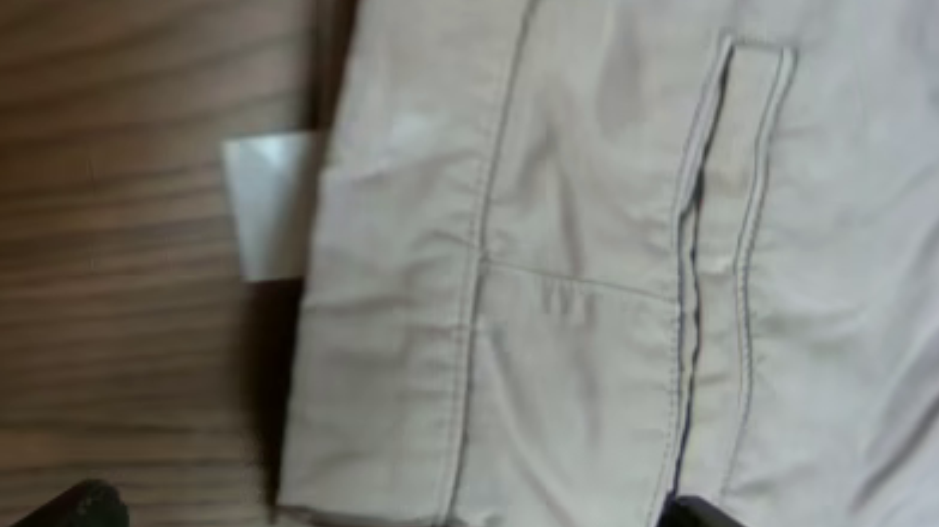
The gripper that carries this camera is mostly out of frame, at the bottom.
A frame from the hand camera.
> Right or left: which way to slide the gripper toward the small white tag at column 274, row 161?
left
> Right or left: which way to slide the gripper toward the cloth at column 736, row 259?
right
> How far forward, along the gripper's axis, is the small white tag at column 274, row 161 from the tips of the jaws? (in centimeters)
11.6
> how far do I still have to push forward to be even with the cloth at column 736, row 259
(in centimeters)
10.5
